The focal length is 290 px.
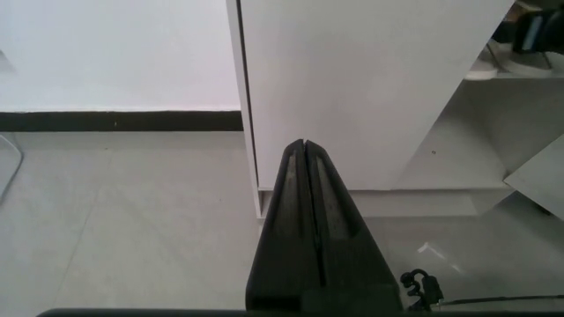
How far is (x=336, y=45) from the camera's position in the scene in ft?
1.035

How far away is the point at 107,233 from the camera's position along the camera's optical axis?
66.5cm

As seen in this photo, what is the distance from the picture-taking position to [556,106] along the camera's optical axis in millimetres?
476

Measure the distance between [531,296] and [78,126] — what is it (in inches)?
46.78

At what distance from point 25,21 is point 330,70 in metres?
0.648

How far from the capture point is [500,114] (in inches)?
23.59

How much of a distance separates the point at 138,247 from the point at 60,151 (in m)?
0.385

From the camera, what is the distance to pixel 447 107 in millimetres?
683

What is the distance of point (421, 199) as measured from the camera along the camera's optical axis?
703mm

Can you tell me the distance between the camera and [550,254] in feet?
2.167

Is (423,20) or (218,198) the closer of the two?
(423,20)

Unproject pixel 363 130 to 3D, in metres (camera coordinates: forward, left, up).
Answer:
(0.428, -0.127, 0.048)

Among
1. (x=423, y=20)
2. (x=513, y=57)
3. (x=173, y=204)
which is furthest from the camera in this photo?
(x=173, y=204)

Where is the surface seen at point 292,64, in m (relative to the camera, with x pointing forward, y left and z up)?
(0.335, -0.016, 0.114)

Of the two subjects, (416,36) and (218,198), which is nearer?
(416,36)

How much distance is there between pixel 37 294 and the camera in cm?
59.4

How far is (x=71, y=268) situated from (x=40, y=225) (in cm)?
14.4

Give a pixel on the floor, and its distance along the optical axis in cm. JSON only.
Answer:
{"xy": [132, 219], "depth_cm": 68.4}
